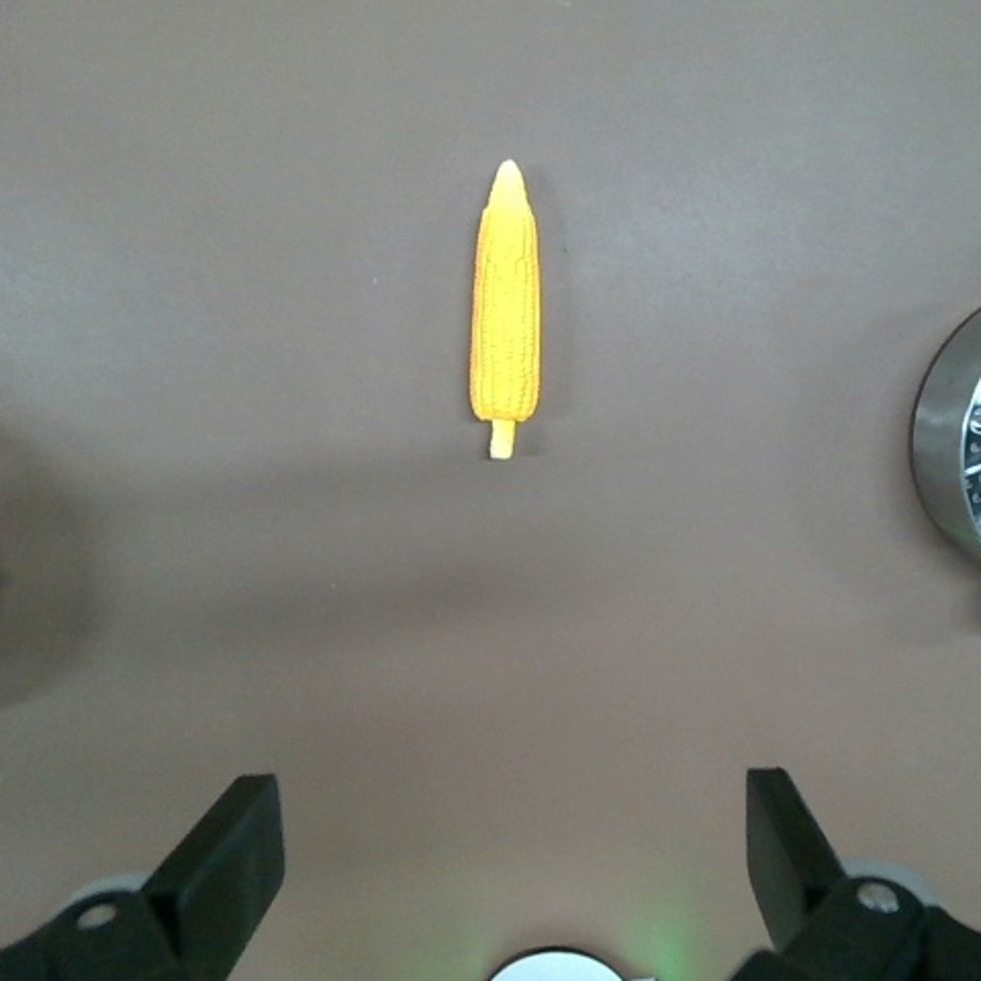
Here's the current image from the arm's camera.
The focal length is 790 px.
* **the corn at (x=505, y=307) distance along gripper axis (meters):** 0.402
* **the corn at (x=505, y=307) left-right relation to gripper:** left
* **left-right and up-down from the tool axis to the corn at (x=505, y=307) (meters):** 0.029 left and 0.143 up
